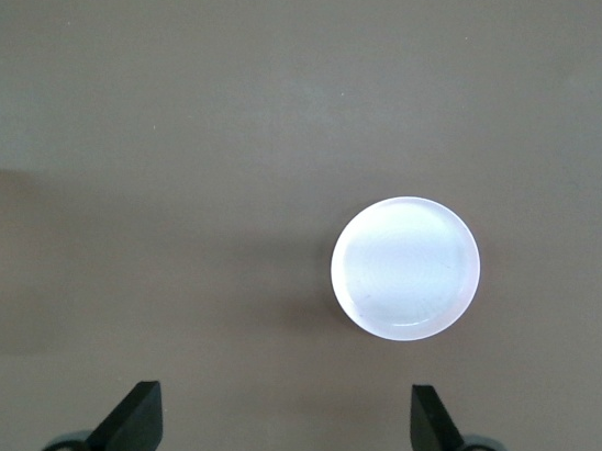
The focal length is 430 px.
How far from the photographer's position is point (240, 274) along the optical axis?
56.4cm

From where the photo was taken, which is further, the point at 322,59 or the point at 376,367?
the point at 376,367

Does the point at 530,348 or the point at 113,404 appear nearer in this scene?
the point at 530,348

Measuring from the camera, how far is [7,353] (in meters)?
0.607

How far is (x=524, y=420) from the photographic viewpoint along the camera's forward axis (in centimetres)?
55.2

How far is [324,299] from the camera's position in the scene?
1.829ft

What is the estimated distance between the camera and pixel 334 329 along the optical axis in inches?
22.10

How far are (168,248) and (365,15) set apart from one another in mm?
382

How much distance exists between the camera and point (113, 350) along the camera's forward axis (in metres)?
0.593

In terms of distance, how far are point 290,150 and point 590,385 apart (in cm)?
50.3

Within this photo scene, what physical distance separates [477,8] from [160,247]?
1.613 feet

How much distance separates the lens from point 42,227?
0.580m

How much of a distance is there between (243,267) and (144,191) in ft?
0.530

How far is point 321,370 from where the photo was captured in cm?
57.0

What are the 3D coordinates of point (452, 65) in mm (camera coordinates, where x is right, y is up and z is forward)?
(182, 193, 509)

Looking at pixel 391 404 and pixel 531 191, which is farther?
pixel 391 404

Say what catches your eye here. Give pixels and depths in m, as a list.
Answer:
- white plate (405, 269): 0.540 m

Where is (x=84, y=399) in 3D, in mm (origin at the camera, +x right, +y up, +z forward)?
(-309, -249, 606)
